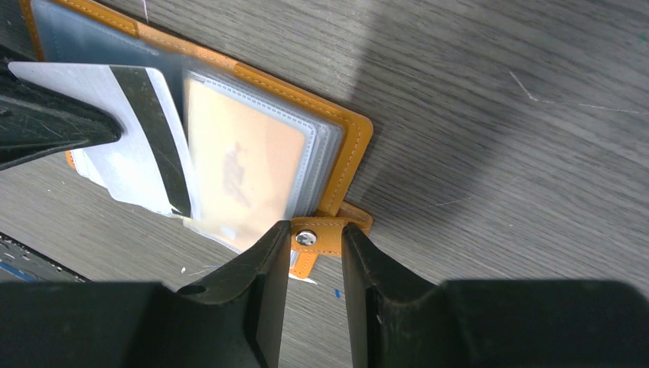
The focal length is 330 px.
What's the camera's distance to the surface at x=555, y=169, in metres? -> 0.110 metres
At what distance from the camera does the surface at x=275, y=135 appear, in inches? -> 4.9 inches
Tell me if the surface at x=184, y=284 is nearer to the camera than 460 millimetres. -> yes
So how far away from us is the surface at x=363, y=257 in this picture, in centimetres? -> 9.8 centimetres
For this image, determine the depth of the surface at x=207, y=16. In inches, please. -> 4.8 inches
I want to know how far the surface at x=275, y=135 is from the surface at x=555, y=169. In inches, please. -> 3.9 inches
